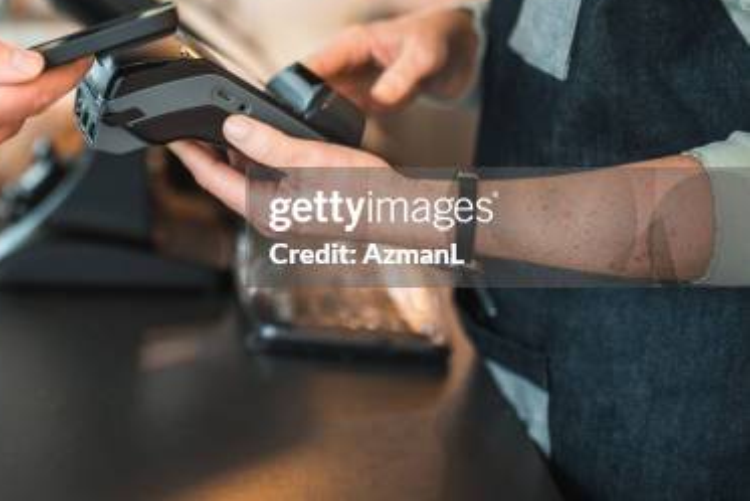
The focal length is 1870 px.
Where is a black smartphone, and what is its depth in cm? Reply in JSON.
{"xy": [111, 35], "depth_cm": 103.5}
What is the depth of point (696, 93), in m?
1.108
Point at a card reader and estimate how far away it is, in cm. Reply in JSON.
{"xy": [200, 99], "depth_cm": 105.0}
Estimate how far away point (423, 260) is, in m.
1.072
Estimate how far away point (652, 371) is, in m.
1.109
